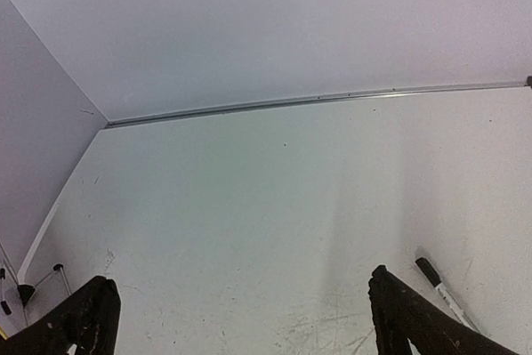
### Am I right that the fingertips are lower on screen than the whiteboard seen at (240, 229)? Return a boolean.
True.

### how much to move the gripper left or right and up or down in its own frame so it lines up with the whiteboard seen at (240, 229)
2 millimetres left, then 234 millimetres down.

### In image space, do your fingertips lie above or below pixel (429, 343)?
Above.

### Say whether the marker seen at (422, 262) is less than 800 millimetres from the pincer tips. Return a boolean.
True

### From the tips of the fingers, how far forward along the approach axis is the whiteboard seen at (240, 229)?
287 millimetres.

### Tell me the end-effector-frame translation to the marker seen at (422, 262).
213 millimetres right, then 173 millimetres down, then 145 millimetres forward.

